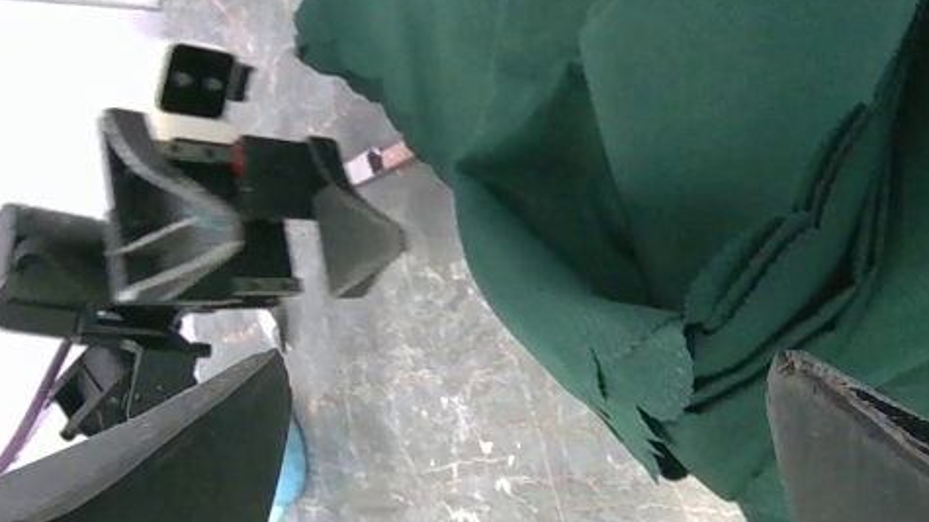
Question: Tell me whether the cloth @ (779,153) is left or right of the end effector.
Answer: right

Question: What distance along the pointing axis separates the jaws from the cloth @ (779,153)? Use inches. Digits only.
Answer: 4.4

